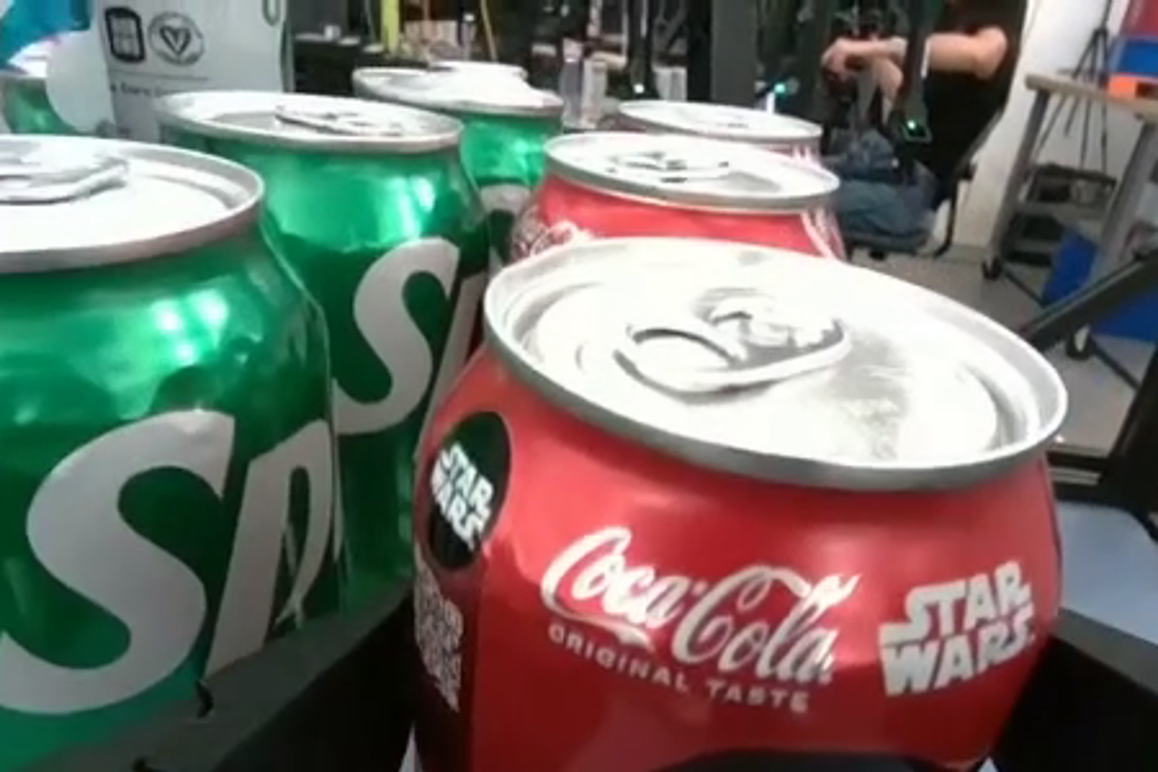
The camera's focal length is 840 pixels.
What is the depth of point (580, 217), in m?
0.14
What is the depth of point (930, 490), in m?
0.07
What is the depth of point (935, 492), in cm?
6.8
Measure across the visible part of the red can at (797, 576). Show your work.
True span ~ 6.0 cm
Edge pixels: (418, 576), (1058, 576)
Apparent span = 1058 - 418 = 640 px
